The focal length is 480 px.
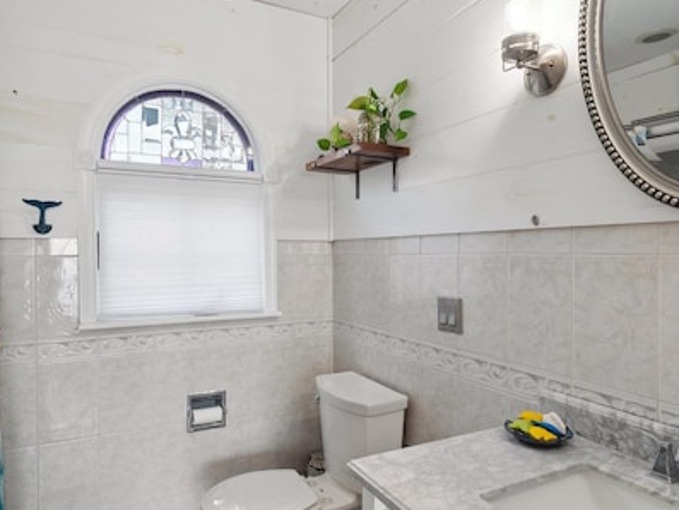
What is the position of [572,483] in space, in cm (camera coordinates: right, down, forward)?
(51, 49, 105)

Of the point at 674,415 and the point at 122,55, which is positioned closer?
the point at 674,415

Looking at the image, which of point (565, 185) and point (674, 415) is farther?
point (565, 185)

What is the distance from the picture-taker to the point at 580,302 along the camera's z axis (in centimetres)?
123

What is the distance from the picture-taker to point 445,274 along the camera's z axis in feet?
5.58

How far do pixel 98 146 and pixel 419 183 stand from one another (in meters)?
1.35

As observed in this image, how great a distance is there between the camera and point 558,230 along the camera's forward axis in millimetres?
1297

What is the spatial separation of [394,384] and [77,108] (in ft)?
5.67

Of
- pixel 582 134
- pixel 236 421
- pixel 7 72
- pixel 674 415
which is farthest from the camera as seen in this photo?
pixel 236 421

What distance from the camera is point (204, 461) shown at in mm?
2213

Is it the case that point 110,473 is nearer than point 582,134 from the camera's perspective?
No

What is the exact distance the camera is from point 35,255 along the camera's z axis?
6.38 feet

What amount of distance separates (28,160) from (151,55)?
2.22 feet

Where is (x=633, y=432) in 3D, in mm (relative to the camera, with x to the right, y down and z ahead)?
(671, 403, 1093)

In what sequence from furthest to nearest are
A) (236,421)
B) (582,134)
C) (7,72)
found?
(236,421), (7,72), (582,134)

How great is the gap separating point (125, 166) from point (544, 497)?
1.94 meters

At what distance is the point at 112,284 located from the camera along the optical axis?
2.10 metres

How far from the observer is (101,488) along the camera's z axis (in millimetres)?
2041

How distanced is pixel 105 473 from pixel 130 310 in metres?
0.67

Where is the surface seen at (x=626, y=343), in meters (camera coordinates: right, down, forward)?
(0.68, 0.21, 1.13)

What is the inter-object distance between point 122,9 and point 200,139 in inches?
24.3

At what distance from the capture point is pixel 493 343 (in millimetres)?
1499

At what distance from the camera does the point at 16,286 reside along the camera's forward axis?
192 cm
